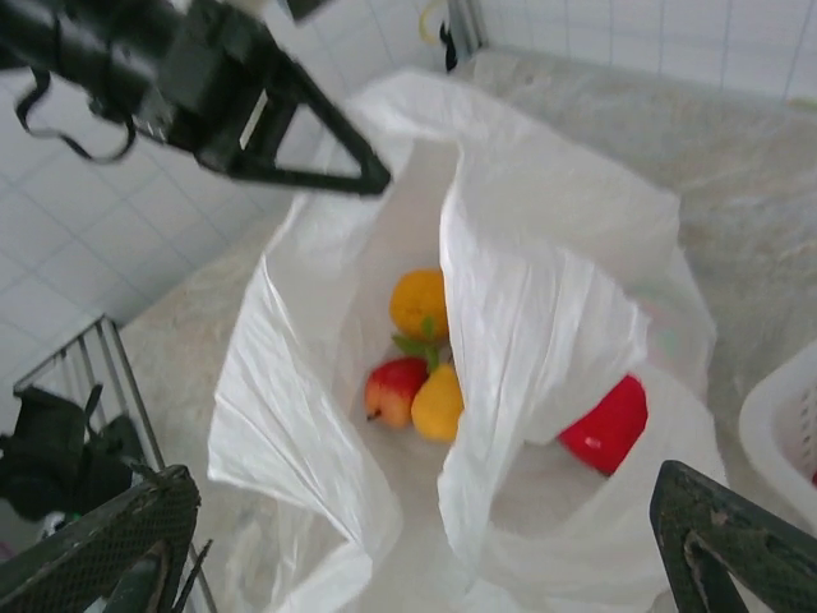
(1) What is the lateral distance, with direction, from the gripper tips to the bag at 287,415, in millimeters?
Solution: left by 58
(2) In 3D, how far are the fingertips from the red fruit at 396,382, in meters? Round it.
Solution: 0.33
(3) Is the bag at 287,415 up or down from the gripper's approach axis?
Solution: down
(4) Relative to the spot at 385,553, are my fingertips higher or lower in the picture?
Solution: Higher
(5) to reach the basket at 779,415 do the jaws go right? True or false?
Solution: True
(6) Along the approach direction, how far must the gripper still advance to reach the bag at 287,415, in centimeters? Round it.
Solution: 10
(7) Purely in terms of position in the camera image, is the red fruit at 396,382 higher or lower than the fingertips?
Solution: Higher
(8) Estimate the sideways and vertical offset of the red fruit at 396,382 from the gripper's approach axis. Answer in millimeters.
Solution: left by 20; down by 170
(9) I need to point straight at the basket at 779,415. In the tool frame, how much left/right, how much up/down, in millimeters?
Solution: right by 183; down by 88
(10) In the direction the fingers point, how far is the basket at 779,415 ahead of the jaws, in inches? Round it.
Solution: 5
